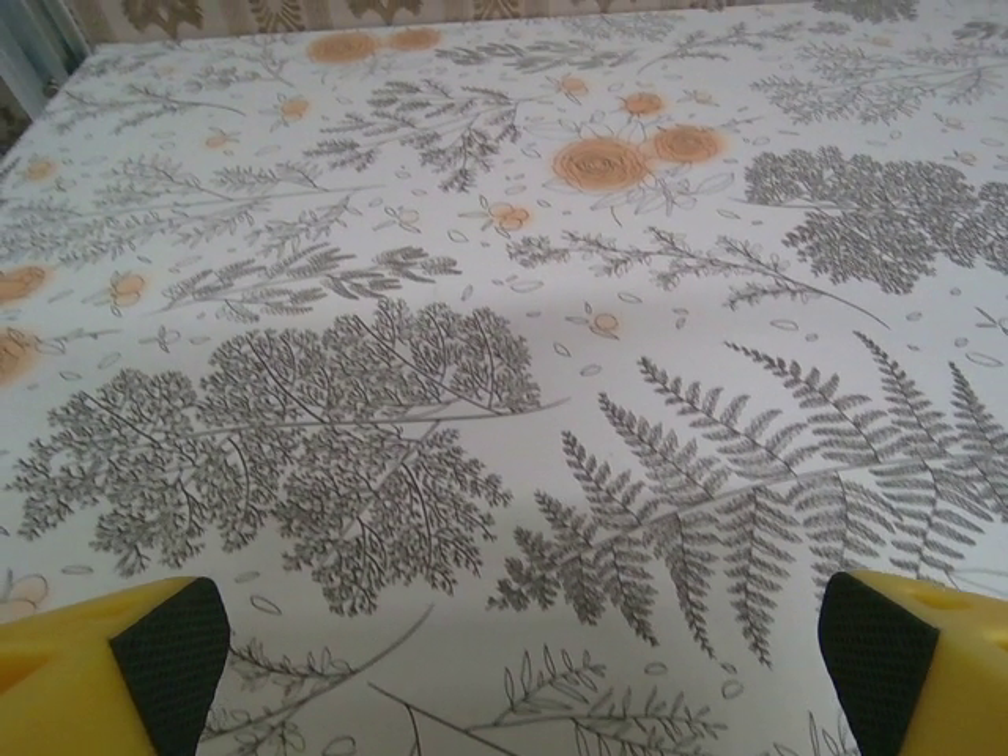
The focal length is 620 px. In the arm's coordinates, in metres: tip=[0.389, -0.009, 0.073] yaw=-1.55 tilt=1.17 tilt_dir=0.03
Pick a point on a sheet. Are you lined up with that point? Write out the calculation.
Sheet: pixel (520, 350)
Spot straight below the gripper: (528, 699)
Offset right in the image ≈ -0.001 m
Offset up in the image ≈ 0.104 m
Image right, in the arm's axes = (cos(yaw), sin(yaw)) = (cos(-1.55), sin(-1.55)) = (0.021, -1.000)
Image up, in the arm's axes = (-sin(yaw), cos(yaw)) = (1.000, 0.021)
Move = offset right · image right + offset up · image up = -0.001 · (0.021, -1.000) + 0.104 · (1.000, 0.021) = (0.104, 0.003) m
New position = tip + move = (0.389, -0.009) + (0.104, 0.003) = (0.493, -0.006) m
Length of the move = √(0.104² + 0.003²) = 0.104 m
Lined up (within 0.02 m)? 0.104 ≥ 0.02, so no
